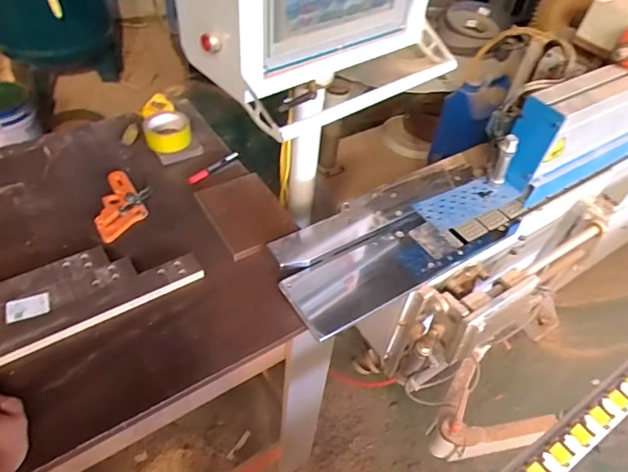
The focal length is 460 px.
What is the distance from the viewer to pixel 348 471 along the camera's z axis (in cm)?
145.6

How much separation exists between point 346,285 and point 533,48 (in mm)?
791

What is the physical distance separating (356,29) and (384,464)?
4.178 feet

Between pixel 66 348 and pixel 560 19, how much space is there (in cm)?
153.1

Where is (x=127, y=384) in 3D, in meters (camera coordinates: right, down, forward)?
(-0.291, 0.230, 0.723)

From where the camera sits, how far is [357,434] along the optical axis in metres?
1.502

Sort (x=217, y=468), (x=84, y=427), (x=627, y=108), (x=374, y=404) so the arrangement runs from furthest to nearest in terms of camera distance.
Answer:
(x=374, y=404) → (x=217, y=468) → (x=627, y=108) → (x=84, y=427)

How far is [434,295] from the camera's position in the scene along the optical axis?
888 millimetres

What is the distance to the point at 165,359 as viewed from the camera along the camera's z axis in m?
0.735

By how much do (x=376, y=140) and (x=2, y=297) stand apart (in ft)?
4.027

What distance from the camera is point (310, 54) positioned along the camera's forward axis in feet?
2.535

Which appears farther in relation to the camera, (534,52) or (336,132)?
(336,132)

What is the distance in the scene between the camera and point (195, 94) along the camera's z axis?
2.427 metres

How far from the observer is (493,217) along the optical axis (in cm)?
96.9

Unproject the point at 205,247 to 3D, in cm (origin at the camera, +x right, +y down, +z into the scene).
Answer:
(-20.4, 2.1, 87.4)

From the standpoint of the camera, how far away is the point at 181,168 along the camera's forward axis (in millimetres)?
1039

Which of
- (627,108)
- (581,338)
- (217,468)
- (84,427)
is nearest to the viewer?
(84,427)

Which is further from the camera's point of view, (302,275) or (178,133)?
(302,275)

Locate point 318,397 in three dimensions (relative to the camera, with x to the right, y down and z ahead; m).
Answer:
(0.010, 0.372, 1.070)

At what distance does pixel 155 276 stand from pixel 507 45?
1.279 m

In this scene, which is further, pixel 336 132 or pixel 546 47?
pixel 336 132

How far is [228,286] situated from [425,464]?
1021 mm

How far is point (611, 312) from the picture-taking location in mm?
2023
